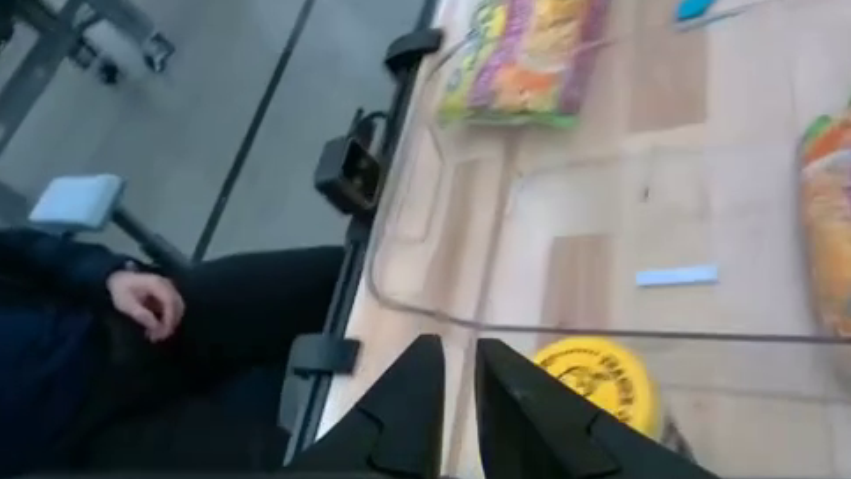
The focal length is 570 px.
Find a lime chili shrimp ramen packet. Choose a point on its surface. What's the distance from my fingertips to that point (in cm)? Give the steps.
Where the fingertips would meet: pixel (462, 359), depth ~ 10.9 cm
Lime chili shrimp ramen packet: pixel (531, 46), depth ~ 39.6 cm
Ahead = object depth - fingertip depth = 39.6 - 10.9 = 28.7 cm
Right of the fingertips ~ 7.6 cm
Down from the fingertips ~ -16.8 cm
Straight-line distance = sqrt(ahead**2 + right**2 + down**2) = sqrt(28.7**2 + 7.6**2 + (-16.8)**2) = 34.1 cm
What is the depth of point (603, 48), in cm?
41.6
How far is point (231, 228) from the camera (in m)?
2.132
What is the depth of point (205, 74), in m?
2.979
